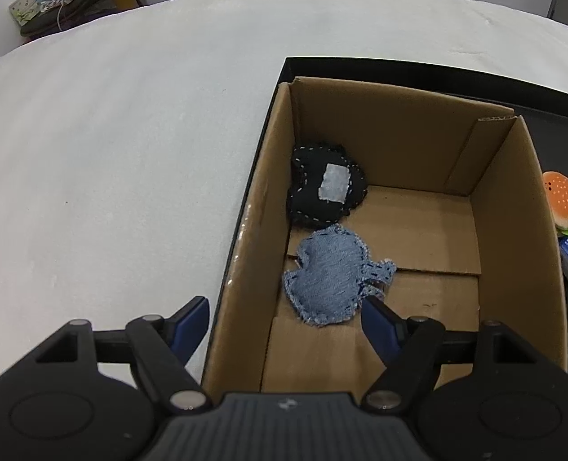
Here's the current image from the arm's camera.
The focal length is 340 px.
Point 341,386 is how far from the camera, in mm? 184 mm.
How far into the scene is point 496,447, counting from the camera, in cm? 4.1 cm.
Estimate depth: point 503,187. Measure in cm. 18.0 cm.
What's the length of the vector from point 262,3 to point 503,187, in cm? 49.9 cm.
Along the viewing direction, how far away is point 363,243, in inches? 8.2 in.
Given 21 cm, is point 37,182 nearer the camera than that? Nope.
